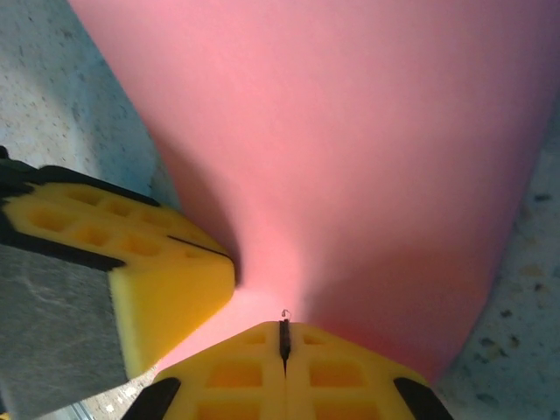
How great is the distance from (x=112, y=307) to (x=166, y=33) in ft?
0.266

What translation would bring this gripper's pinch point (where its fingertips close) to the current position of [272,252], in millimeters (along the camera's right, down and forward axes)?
(-4, -23, 7)

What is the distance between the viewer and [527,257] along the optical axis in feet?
0.195

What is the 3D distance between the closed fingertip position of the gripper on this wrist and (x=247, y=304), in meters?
0.025

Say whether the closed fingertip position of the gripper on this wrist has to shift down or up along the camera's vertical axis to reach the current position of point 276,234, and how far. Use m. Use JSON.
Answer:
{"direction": "up", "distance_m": 0.029}

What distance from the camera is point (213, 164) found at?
4.18 inches

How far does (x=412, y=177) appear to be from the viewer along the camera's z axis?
0.220ft

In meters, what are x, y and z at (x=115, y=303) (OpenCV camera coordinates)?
(-0.040, 0.022, 0.082)

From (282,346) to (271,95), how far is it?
0.059 m

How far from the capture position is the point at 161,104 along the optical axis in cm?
11.6

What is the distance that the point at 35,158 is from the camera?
217 mm

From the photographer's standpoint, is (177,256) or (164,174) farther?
(164,174)

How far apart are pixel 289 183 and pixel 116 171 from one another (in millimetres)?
97

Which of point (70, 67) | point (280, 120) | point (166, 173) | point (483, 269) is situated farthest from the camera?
point (70, 67)

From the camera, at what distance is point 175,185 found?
12.3 cm

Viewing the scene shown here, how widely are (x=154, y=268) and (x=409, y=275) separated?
61 mm

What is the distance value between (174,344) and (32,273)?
0.040 metres

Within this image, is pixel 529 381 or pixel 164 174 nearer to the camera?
pixel 529 381

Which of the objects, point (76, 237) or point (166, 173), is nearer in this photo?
point (76, 237)

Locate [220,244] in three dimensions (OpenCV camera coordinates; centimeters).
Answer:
(-2.0, 1.0, 11.5)

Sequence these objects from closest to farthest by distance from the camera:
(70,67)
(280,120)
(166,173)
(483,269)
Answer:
(483,269)
(280,120)
(166,173)
(70,67)

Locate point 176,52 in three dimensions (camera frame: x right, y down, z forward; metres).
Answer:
(-0.032, -0.049, 0.103)

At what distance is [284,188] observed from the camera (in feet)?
0.294

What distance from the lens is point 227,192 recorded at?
10.6 cm

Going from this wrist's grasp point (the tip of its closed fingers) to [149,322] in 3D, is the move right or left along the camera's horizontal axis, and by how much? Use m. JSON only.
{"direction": "left", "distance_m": 0.035}

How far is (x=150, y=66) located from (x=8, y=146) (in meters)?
0.207

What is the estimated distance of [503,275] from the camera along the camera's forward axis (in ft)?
0.205
